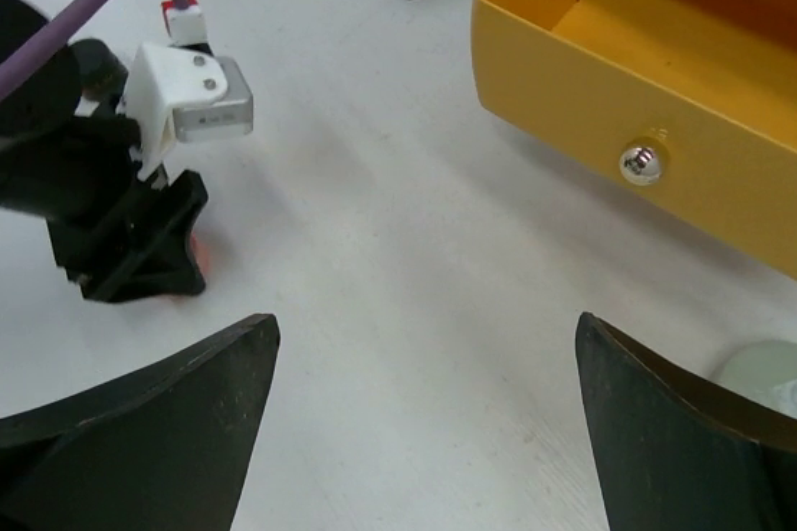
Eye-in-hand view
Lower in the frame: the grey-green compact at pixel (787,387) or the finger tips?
the grey-green compact at pixel (787,387)
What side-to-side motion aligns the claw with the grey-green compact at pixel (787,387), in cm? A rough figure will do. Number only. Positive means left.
-20
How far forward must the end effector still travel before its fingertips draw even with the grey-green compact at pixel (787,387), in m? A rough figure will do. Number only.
0.07
